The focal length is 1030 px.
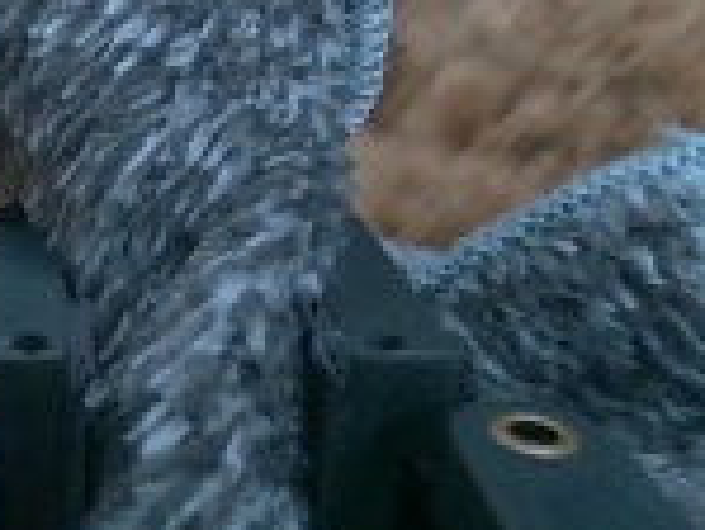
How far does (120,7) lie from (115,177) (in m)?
0.017

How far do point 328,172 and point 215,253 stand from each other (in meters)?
0.014

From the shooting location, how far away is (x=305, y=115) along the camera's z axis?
0.096m

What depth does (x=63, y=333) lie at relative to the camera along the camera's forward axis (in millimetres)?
81

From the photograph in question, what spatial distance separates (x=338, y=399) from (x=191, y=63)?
0.113 ft

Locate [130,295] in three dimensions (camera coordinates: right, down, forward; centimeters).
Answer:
(-2.0, 0.3, 8.9)

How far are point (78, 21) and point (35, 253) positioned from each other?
0.87 inches

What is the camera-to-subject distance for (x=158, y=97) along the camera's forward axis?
0.093 metres

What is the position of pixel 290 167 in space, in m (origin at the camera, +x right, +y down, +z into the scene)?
(-0.006, -0.009, 0.093)

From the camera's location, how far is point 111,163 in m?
0.091

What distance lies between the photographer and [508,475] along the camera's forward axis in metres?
0.073

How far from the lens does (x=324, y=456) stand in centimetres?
8.2

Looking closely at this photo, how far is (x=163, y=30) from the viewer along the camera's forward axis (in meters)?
0.095

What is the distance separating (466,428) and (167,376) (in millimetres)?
23

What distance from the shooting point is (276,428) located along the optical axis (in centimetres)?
8.3

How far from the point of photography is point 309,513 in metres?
0.083

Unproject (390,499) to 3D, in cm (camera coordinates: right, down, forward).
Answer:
(0.3, 1.8, 8.3)
